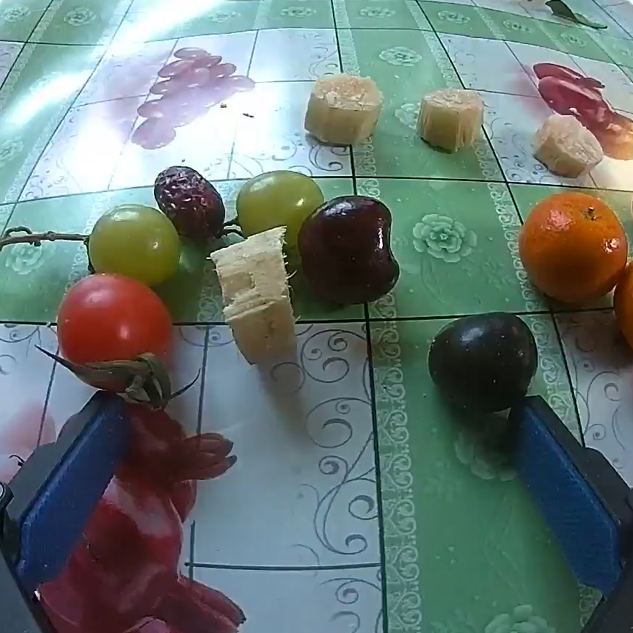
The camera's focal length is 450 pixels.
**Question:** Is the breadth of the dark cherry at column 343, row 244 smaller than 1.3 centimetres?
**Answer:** nope

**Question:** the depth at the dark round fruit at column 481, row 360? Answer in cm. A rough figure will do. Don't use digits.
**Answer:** ten centimetres

